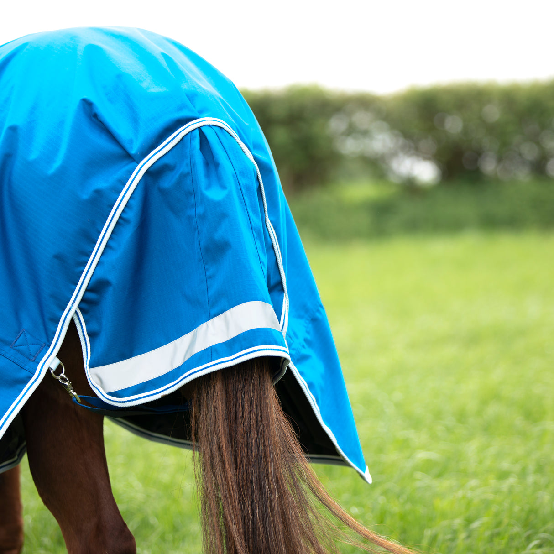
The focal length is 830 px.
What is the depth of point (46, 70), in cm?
144.0
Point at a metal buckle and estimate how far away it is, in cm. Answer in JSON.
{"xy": [63, 378], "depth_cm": 140.1}
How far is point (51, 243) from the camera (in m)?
1.360
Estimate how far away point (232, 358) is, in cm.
129.6
